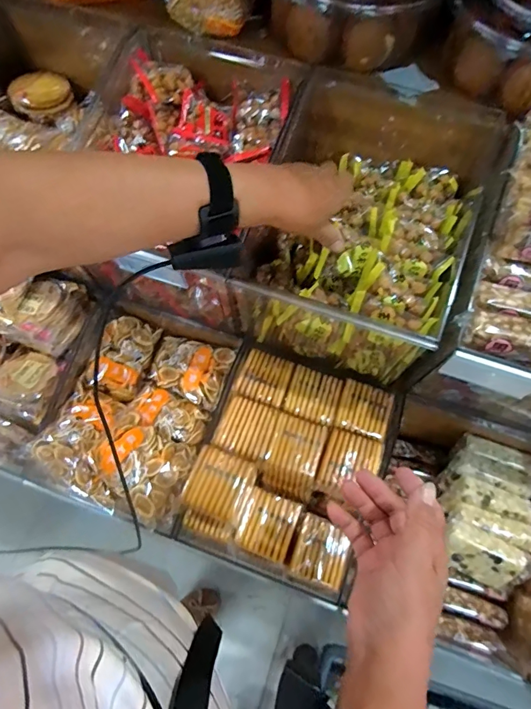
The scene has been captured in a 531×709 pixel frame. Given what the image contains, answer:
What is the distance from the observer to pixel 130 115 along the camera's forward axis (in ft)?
1.85

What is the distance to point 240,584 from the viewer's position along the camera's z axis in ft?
4.06

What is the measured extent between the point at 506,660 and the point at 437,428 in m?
0.32

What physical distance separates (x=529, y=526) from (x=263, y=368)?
431 mm

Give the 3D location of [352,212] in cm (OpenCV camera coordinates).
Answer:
(10.8, -17.6, 52.5)

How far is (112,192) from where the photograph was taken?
0.32 metres

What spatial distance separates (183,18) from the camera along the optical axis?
579 mm

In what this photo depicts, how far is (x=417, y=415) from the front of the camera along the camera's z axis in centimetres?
65.3

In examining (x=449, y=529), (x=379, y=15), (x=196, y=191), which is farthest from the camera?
(x=449, y=529)

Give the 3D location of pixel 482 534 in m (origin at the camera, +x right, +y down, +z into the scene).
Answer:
(0.292, 0.242, 0.570)

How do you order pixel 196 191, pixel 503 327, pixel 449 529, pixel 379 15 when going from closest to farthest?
pixel 196 191, pixel 503 327, pixel 379 15, pixel 449 529

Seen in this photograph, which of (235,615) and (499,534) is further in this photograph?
(235,615)

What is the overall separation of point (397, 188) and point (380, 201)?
0.089 ft

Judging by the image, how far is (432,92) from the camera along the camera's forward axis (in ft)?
1.76

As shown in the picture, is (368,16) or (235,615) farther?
(235,615)

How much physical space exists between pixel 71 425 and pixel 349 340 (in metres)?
0.42

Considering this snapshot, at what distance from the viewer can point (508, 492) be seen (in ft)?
1.99

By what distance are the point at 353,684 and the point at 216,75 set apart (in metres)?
0.70

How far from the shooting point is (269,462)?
57.1 cm

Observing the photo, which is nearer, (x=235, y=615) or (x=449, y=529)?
(x=449, y=529)

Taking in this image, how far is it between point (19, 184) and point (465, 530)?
0.62 meters

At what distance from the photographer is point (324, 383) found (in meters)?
0.62

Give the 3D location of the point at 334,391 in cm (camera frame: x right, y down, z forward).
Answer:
(10.0, 5.4, 61.5)
